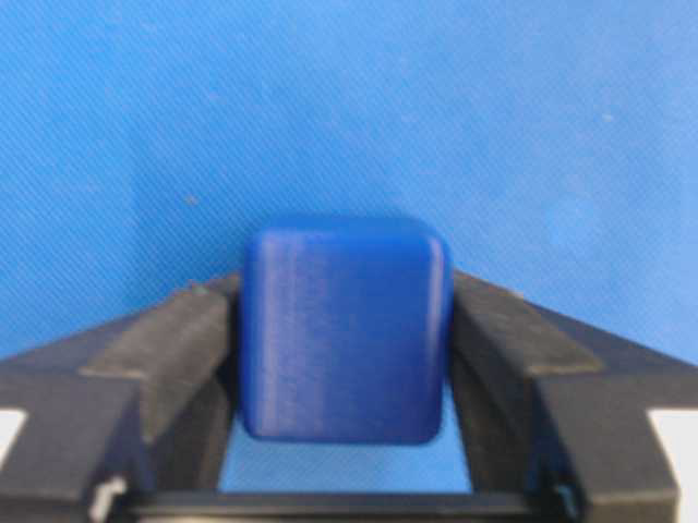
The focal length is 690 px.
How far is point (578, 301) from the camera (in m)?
0.164
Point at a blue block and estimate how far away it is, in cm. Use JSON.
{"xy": [344, 328], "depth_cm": 12.7}
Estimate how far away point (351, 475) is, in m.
0.172
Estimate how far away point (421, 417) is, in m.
0.128
